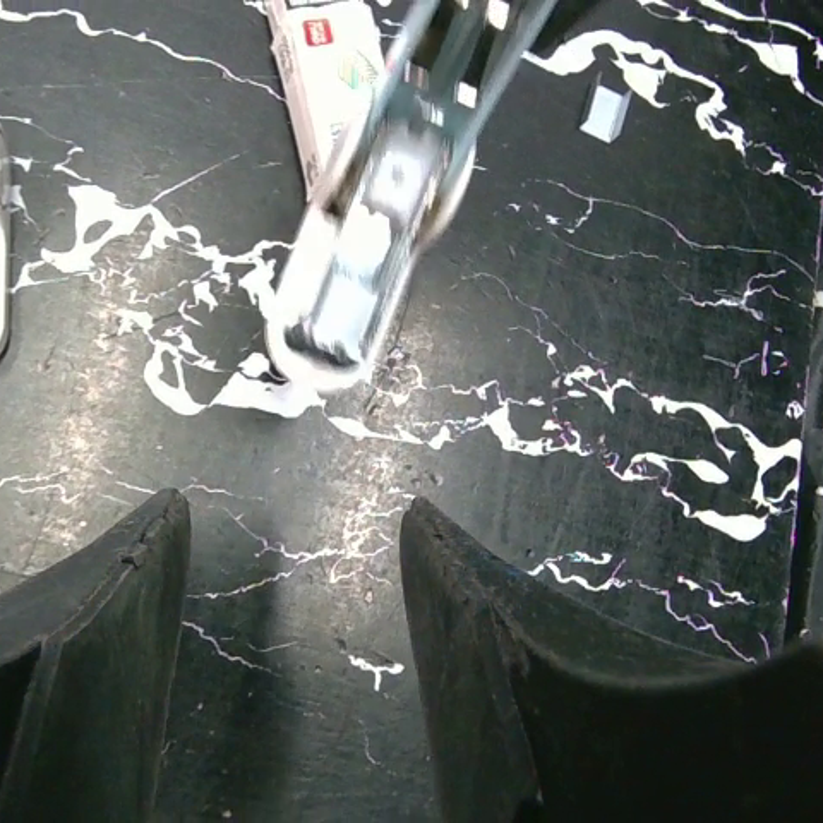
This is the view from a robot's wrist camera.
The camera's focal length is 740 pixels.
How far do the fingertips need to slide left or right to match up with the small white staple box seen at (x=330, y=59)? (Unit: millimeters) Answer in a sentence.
The left/right gap between the gripper fingers and the small white staple box measures 10 millimetres right.
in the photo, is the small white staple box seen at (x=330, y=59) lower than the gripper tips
No.
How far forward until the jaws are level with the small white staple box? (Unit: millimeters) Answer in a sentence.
The axial distance from the jaws to the small white staple box is 136 millimetres.
